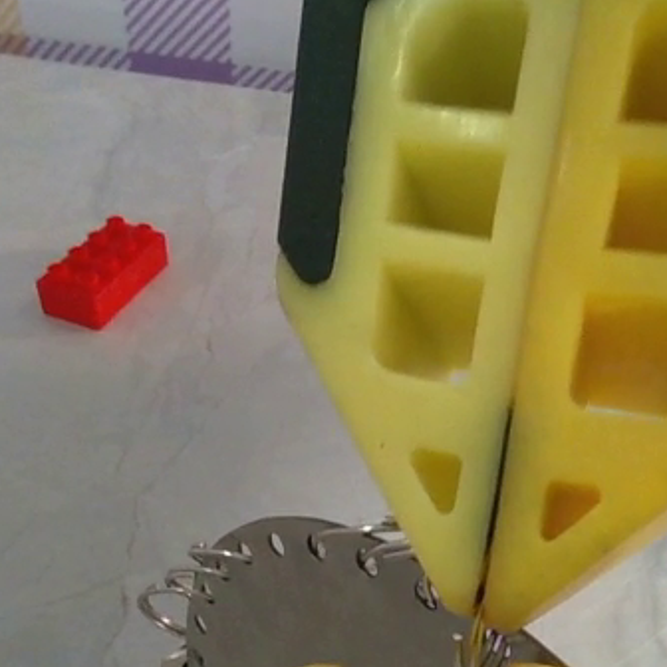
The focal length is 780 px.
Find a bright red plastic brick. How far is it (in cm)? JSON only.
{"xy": [102, 274], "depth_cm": 36.8}
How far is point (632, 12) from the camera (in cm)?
6.2
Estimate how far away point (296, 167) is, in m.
0.073
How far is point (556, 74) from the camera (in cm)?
6.5
